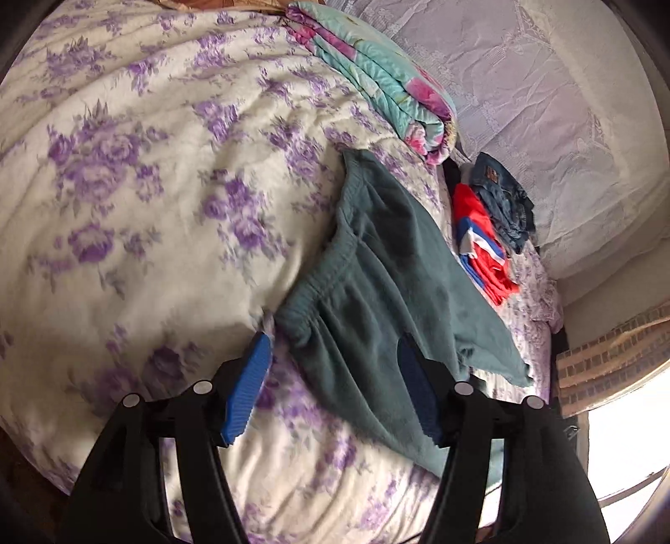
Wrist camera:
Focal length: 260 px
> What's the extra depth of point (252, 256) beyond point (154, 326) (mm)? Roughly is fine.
46
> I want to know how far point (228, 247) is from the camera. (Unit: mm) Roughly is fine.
115
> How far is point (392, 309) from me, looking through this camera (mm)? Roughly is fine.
159
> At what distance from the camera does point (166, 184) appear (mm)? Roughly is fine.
101
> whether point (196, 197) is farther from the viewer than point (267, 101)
no
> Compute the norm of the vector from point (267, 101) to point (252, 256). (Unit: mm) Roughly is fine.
158
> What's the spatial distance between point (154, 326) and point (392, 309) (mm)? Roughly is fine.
133
